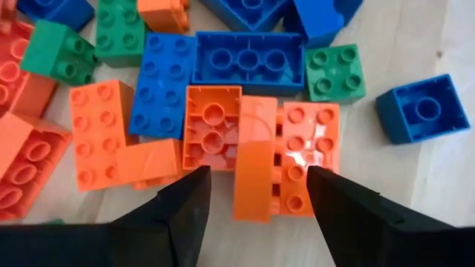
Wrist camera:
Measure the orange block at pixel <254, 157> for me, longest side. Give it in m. approximately 0.063 metres
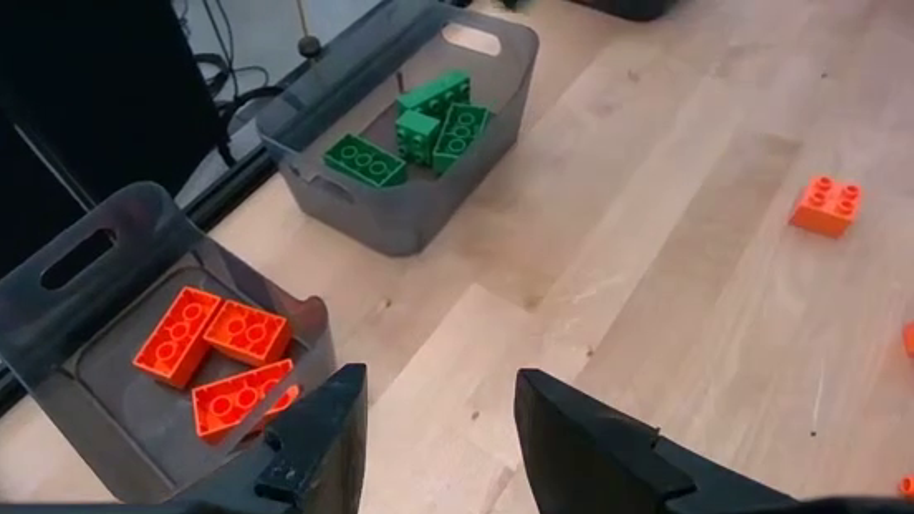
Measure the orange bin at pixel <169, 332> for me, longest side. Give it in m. approximately 0.066 metres
